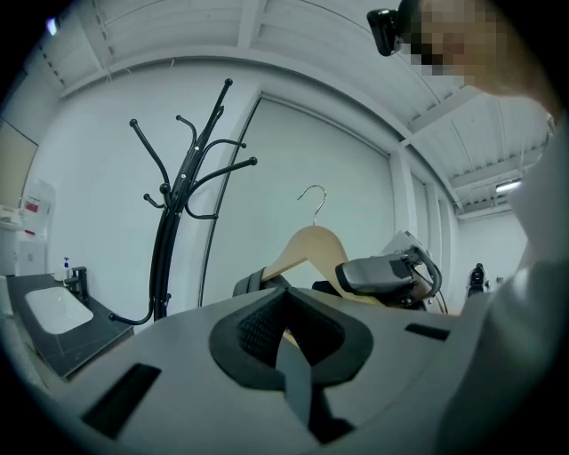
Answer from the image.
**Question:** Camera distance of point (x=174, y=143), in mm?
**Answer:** 526 millimetres.

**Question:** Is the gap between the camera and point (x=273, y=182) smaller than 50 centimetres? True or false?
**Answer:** False.

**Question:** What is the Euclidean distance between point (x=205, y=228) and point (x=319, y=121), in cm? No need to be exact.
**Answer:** 129 centimetres.

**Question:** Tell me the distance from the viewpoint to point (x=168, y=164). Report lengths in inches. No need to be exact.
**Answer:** 20 inches.

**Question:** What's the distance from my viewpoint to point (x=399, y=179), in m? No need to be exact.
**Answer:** 1.13 metres.

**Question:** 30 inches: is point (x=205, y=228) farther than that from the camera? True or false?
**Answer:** False.

